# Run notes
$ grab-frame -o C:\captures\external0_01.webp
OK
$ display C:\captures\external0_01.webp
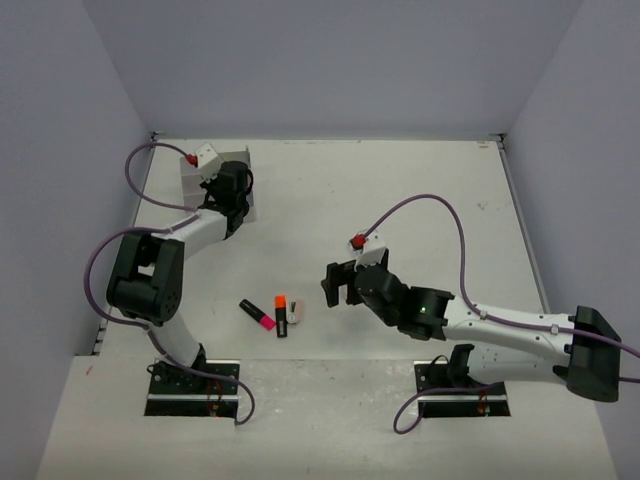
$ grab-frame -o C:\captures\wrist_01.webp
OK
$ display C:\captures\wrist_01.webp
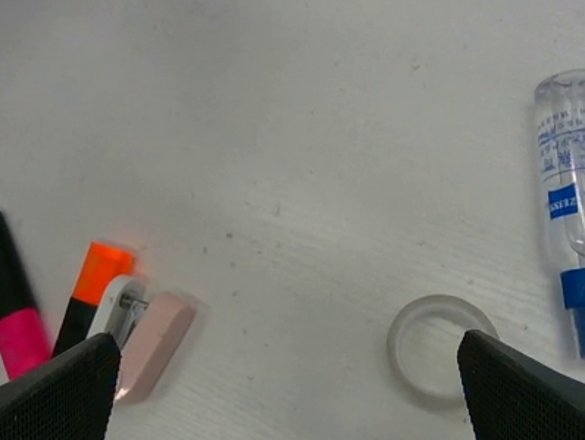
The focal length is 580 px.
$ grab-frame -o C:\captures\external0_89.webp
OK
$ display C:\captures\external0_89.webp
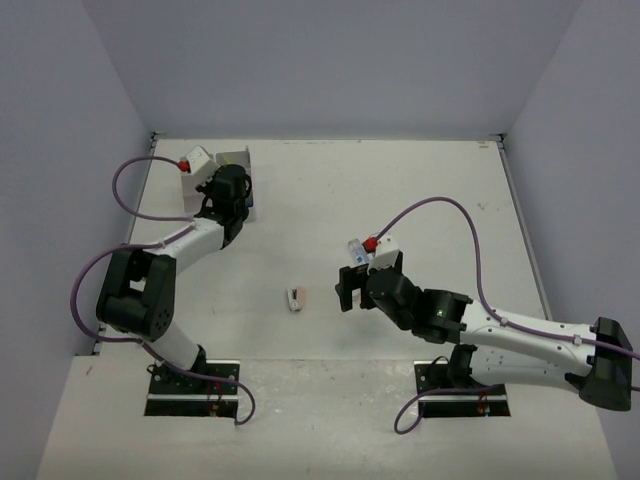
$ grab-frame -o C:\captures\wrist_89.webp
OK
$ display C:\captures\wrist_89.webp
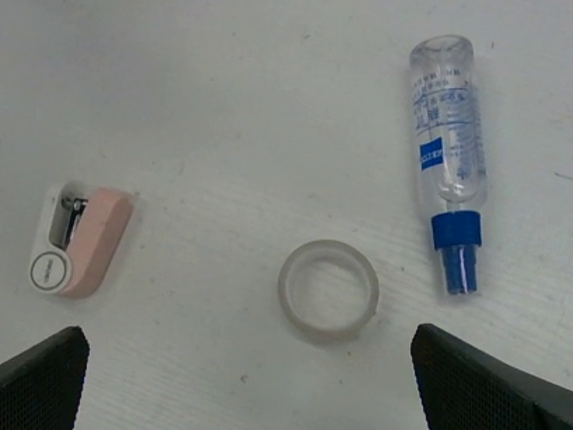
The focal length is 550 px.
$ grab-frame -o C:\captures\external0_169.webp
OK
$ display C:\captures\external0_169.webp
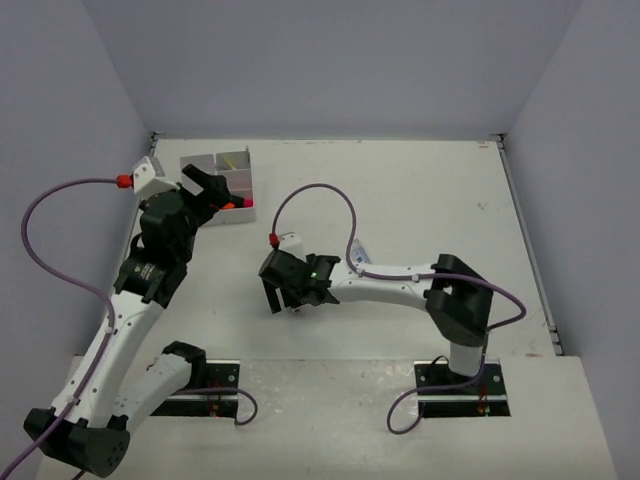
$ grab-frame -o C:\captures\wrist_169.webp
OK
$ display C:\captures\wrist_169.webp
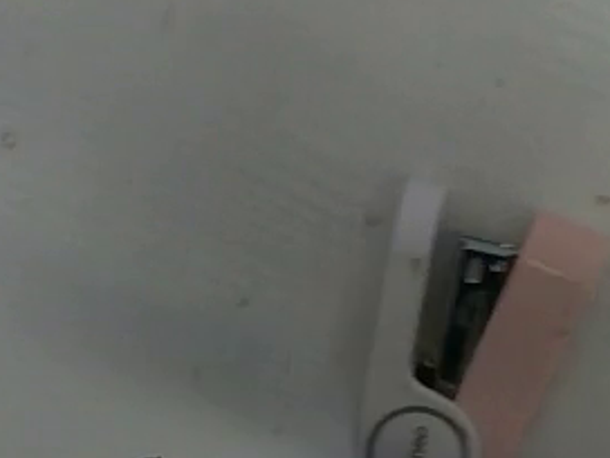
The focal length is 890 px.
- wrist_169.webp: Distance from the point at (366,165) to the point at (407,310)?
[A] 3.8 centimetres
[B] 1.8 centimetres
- [A]
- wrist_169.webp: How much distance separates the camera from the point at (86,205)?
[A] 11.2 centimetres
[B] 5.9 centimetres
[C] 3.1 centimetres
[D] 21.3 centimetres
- [D]
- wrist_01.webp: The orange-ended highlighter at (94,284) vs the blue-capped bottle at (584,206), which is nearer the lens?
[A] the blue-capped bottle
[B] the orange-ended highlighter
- [A]
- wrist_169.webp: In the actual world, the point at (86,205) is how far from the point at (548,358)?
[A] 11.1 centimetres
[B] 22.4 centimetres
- [A]
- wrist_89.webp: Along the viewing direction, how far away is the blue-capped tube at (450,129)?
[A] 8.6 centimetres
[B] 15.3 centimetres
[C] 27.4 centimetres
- [C]
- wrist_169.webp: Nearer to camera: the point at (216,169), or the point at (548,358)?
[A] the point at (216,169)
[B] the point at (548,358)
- [B]
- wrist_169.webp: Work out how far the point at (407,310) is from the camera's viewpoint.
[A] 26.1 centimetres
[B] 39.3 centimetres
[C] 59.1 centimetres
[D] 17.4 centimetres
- [D]
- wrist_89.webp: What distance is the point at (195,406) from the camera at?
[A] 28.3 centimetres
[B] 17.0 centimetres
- [A]
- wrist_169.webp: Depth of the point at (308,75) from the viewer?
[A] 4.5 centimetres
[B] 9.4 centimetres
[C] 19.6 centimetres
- [C]
